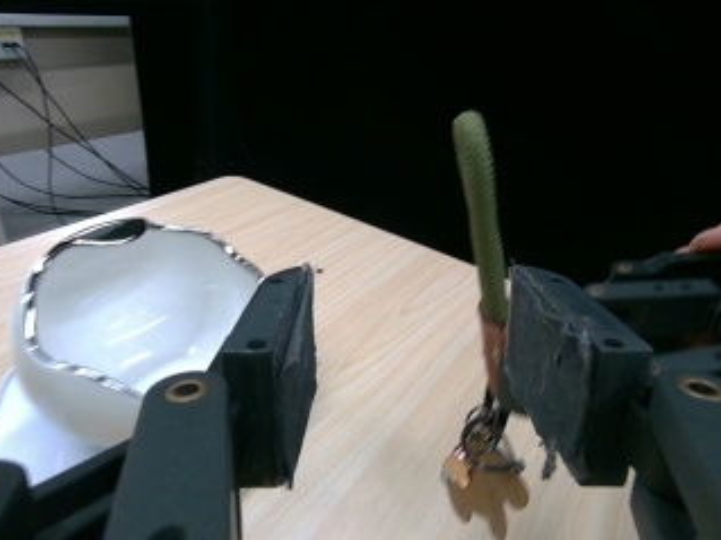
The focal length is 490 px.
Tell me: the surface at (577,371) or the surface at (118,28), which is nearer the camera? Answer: surface at (577,371)
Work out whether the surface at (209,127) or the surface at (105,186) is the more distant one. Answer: surface at (105,186)
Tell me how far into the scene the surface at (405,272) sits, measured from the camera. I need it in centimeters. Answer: 50.3
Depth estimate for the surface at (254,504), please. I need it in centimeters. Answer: 27.2
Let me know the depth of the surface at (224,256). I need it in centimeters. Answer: 31.8
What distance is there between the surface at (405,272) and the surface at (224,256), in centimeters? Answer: 22.9
